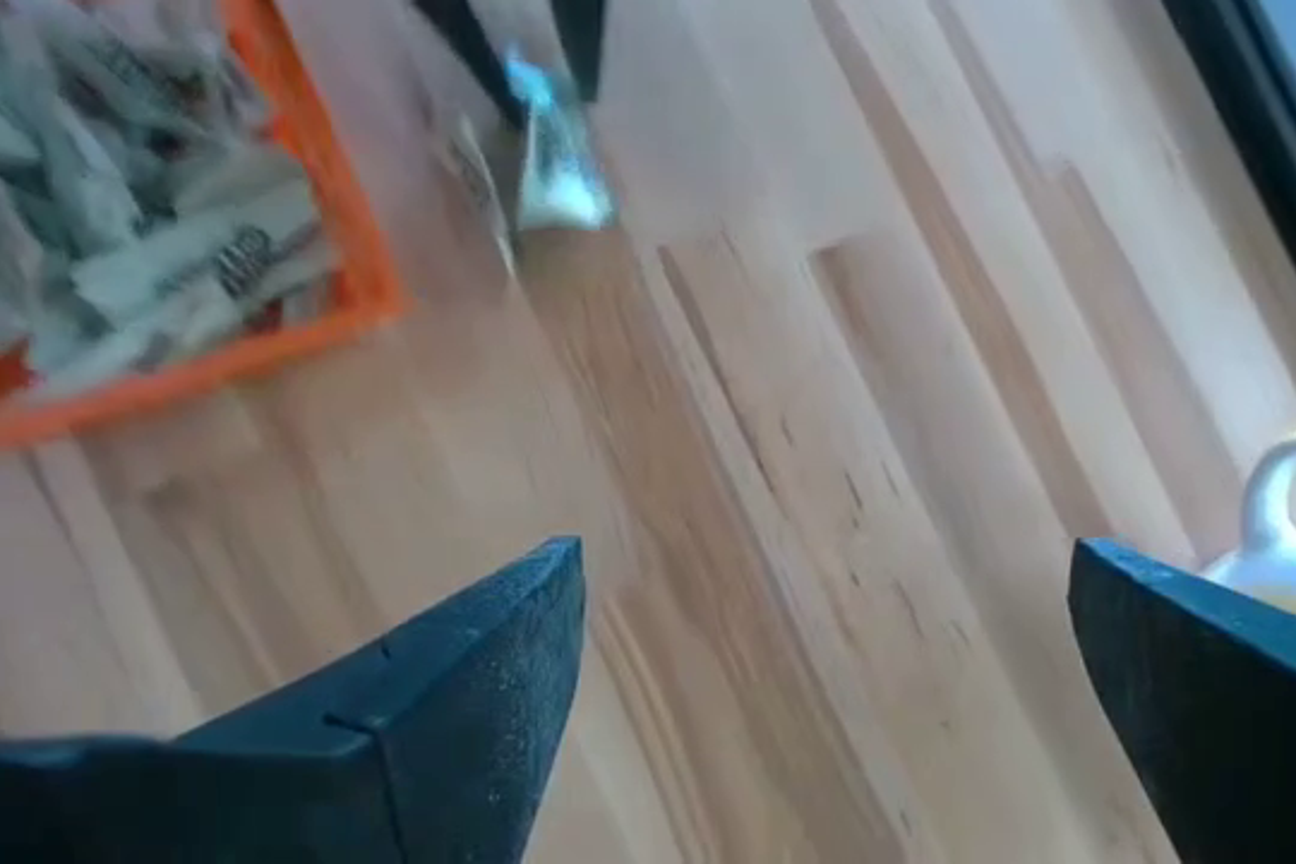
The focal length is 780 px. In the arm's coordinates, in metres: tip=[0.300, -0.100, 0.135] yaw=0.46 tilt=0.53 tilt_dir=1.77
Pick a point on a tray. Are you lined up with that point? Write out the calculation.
Tray: pixel (166, 217)
Going straight down, the gripper lands at: (728, 558)
Gap right in the picture ≈ -0.164 m
Gap up in the picture ≈ 0.096 m
Picture right, in the arm's axes = (cos(yaw), sin(yaw)) = (cos(0.46), sin(0.46)) = (0.896, 0.444)
Picture up, in the arm's axes = (-sin(yaw), cos(yaw)) = (-0.444, 0.896)
Move = gap right * picture right + gap up * picture up = -0.164 * (0.896, 0.444) + 0.096 * (-0.444, 0.896) = (-0.190, 0.013) m
Target = tip + move = (0.300, -0.100) + (-0.190, 0.013) = (0.110, -0.087) m
Distance to move = sqrt((-0.190)^2 + 0.013^2) = 0.190 m
Lined up (within 0.02 m)? 0.190 >= 0.02, so no
